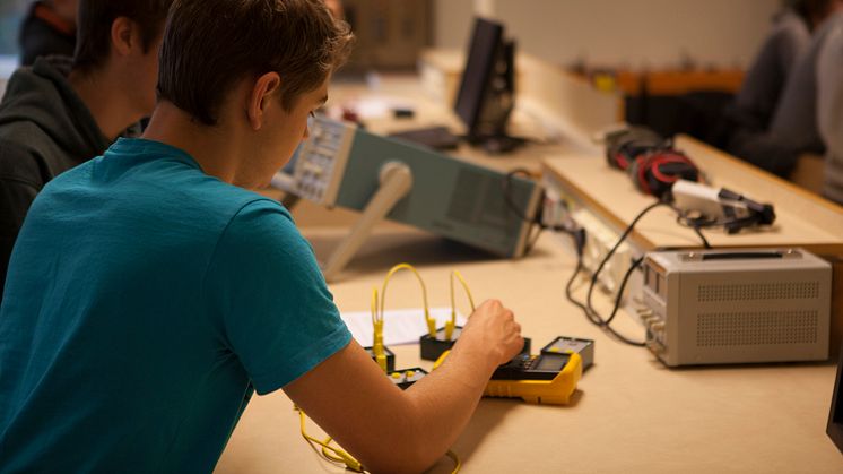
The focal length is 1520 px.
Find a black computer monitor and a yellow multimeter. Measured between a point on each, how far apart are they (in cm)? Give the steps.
Black computer monitor: pixel (488, 87), depth ≈ 385.6 cm
Yellow multimeter: pixel (535, 378), depth ≈ 216.0 cm
Difference across the image ≈ 58.1 cm
Depth difference = 385.6 - 216.0 = 169.6 cm
Distance = √(difference across the image² + depth difference²) = √(58.1² + 169.6²) = 179.3 cm
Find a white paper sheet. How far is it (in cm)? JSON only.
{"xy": [397, 325], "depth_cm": 247.4}
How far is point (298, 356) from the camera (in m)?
1.76
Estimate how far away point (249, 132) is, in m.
1.85
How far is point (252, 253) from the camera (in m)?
1.75
